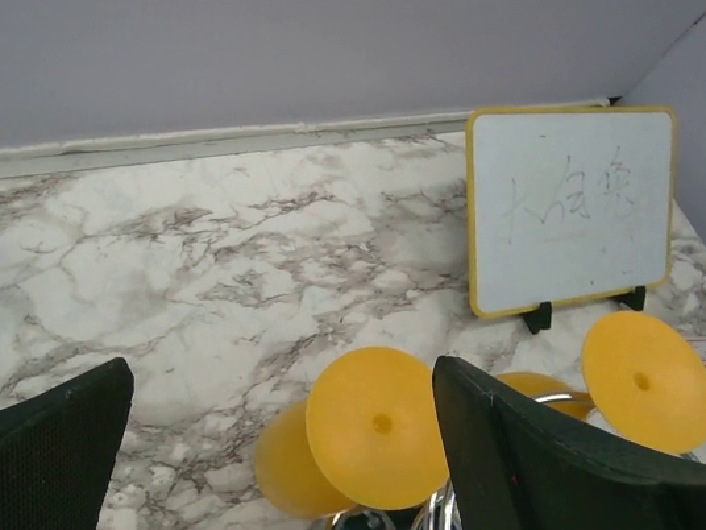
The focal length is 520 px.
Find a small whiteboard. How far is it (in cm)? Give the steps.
Location: (570, 185)
Endpoints: (570, 109), (573, 300)
Apparent span = sqrt((573 - 570)**2 + (300 - 109)**2) = 191 px
Physical span ~ 20.7 cm
Depth = focal length * physical span / apparent span = 520 * 20.7 / 191 = 56.4 cm
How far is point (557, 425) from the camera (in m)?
0.093
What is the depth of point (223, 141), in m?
0.592
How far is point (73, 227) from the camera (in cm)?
50.1
